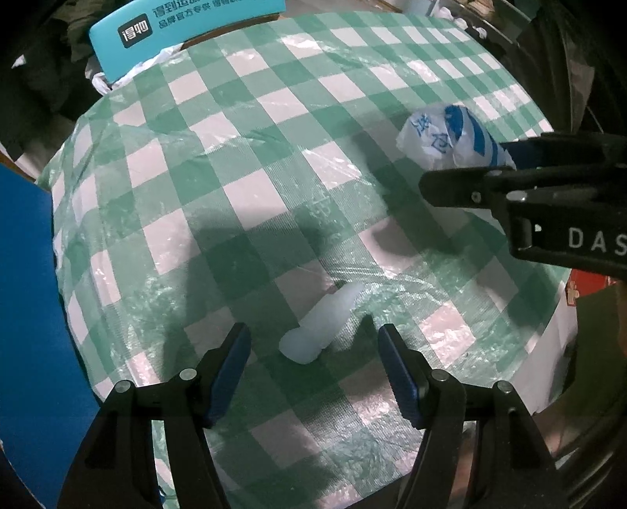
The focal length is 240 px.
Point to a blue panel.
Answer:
[26,312]

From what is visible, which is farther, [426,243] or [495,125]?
[495,125]

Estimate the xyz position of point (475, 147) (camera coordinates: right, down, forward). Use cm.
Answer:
(7.0, -5.0, 7.7)

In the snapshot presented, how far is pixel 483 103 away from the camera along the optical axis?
0.19 m

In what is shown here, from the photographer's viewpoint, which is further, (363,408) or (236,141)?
(236,141)

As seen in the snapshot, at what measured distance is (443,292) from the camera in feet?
0.46

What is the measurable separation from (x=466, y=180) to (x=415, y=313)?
86mm

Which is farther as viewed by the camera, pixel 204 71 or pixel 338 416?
pixel 204 71

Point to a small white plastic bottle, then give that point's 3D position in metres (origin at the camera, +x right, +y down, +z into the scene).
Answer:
[319,327], at (0.004, 0.033, 0.121)

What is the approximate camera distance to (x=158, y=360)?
0.11 metres

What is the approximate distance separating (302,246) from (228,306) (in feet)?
0.18

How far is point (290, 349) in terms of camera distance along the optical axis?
121mm

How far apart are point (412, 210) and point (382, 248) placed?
38 millimetres

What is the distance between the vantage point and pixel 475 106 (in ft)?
0.61

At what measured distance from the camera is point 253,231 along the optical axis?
138mm

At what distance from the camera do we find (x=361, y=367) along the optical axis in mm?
126

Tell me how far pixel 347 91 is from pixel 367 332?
0.19 metres

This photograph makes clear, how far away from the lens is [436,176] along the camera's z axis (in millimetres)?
94

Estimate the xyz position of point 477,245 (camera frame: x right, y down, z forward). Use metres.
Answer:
(0.125, -0.014, 0.150)
